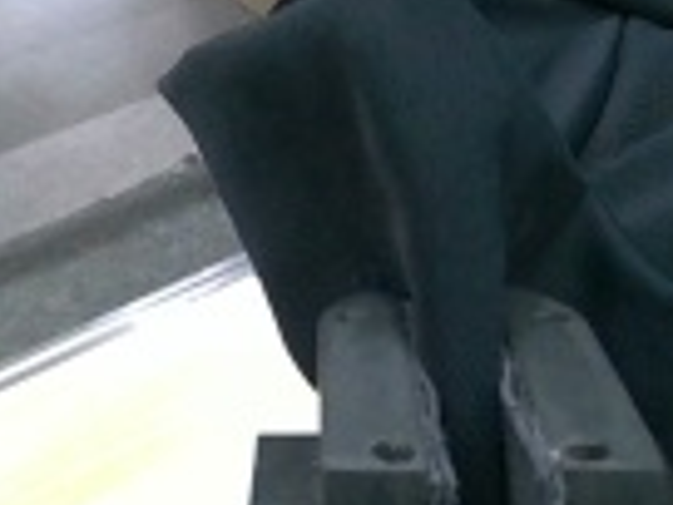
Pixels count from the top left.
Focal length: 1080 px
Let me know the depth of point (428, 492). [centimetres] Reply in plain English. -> Point (428, 492) sits 8.0 cm from the camera.
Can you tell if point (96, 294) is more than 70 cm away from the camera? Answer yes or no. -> Yes.
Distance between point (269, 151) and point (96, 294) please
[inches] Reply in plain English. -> Point (269, 151) and point (96, 294) are 50.0 in apart.
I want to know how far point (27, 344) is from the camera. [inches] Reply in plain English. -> The distance from the camera to point (27, 344) is 50.7 in.
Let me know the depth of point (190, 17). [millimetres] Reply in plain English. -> The camera is separated from point (190, 17) by 1877 mm.
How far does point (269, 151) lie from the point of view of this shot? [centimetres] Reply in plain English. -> The distance between the lens and point (269, 151) is 11.7 cm.
